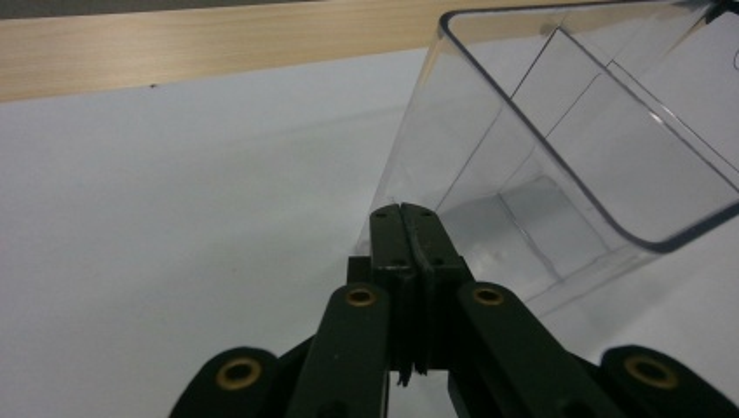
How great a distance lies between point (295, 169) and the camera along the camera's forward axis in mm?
179

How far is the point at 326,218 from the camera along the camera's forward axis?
0.549 ft

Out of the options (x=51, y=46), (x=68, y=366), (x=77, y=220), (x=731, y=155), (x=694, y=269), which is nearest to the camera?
(x=68, y=366)

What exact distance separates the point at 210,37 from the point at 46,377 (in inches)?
8.61

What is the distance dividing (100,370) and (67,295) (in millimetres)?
30

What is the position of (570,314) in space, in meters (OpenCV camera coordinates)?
(0.090, 0.047, 0.166)

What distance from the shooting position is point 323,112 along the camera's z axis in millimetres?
205

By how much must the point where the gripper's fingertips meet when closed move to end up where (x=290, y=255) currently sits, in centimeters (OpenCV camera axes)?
(-4.2, 1.2, 4.1)

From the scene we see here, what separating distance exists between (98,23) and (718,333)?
38.8 centimetres

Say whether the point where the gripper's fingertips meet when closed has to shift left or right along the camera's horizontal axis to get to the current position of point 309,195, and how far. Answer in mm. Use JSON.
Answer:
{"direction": "left", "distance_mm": 37}

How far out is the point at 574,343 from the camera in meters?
0.158

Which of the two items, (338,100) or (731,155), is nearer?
(338,100)

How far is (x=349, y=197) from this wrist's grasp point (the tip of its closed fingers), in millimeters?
68

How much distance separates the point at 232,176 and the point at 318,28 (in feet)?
0.560

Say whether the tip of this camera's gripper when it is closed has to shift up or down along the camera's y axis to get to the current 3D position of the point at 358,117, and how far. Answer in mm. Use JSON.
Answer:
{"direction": "up", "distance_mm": 57}

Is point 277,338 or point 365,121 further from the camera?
point 365,121

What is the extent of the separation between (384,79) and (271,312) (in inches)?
6.24

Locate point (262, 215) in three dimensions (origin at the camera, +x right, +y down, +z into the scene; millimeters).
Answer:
(-45, 3, 161)

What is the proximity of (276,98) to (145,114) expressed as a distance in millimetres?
63

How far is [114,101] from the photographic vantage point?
180mm

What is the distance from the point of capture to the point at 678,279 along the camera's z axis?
0.629ft

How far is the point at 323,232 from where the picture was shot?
16.3cm

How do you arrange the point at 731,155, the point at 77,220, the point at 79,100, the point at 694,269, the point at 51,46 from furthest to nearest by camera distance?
the point at 731,155, the point at 51,46, the point at 694,269, the point at 79,100, the point at 77,220

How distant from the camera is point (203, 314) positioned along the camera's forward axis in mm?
133

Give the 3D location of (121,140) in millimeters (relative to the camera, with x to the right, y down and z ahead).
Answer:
(-110, -31, 168)

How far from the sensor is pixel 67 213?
0.472 ft
